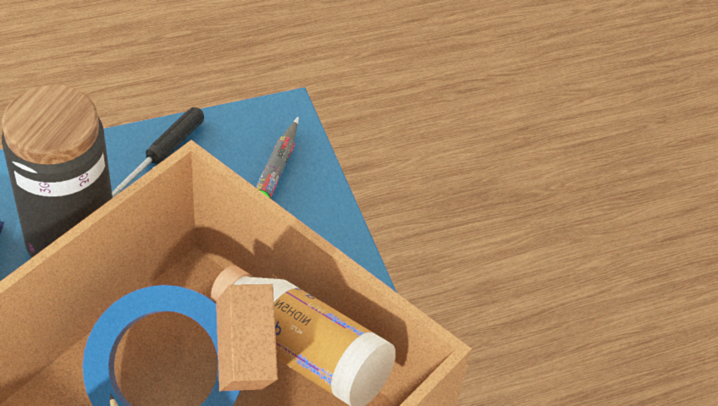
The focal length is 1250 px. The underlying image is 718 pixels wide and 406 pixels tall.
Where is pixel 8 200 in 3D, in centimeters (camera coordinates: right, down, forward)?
(-28.6, -0.2, 101.3)

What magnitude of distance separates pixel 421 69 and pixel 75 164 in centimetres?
136.6

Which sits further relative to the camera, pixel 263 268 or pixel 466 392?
pixel 466 392

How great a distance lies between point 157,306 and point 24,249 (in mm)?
173

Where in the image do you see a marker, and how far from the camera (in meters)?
[278,161], 1.041 meters

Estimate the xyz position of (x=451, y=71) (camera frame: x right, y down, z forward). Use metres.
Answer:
(0.163, -0.232, 2.195)

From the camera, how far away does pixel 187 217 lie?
95.5cm

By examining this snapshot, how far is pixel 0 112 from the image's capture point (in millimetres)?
2060

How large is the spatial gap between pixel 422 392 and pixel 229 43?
58.63 inches

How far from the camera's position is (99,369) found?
2.831 ft

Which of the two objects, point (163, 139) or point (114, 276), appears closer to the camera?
point (114, 276)

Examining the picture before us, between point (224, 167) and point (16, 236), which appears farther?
point (16, 236)

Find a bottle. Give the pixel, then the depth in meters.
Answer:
[322, 341], 0.813 meters

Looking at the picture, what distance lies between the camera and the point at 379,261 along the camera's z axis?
3.286 ft

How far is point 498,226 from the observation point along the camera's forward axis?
1.99 meters

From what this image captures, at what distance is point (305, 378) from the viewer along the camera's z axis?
0.93 metres

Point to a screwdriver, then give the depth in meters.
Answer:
(167, 143), 1.044 meters

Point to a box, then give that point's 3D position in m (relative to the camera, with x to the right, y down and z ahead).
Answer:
(246,337), at (-0.070, 0.084, 0.774)

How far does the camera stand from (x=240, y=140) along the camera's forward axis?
1072 millimetres

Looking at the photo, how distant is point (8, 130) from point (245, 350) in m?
0.24

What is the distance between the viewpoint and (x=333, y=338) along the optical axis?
812 mm
